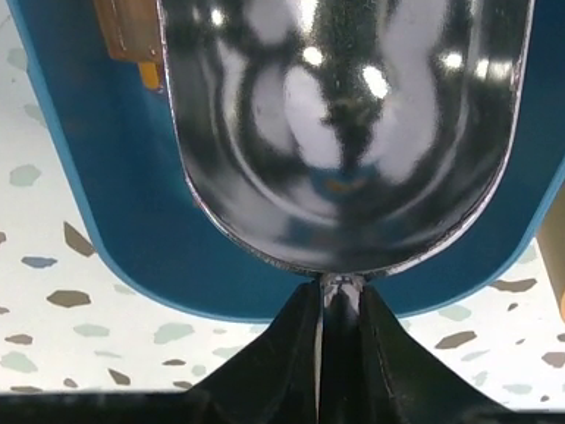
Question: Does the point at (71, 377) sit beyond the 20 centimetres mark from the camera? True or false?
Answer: True.

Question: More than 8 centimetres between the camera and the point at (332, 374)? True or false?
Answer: True.

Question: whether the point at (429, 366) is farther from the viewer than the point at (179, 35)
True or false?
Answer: False.

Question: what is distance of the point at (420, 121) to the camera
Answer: 11.1 centimetres.

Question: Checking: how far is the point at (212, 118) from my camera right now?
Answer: 11.3 centimetres.

